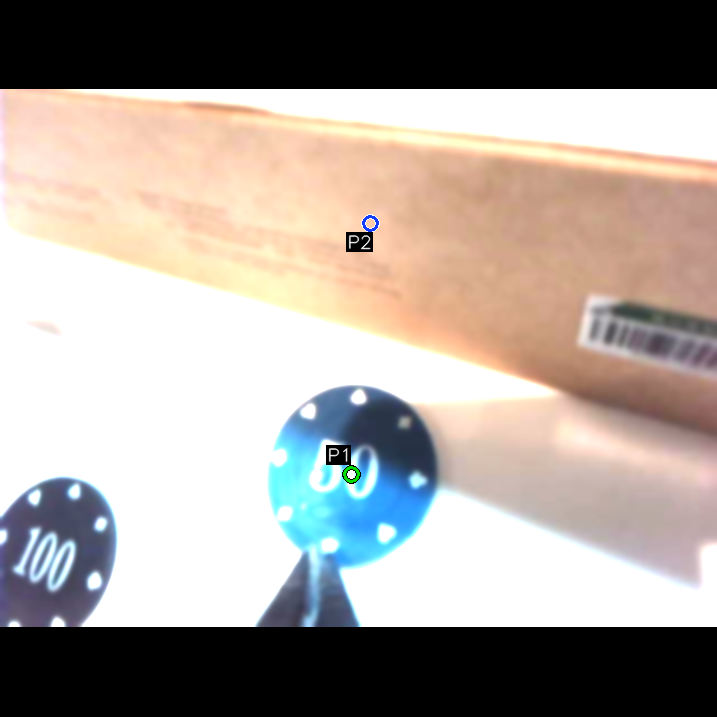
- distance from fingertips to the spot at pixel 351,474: 2.0 cm
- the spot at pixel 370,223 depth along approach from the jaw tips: 1.2 cm
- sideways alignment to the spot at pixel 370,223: right by 0.9 cm
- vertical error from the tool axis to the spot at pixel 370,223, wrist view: up by 5.9 cm
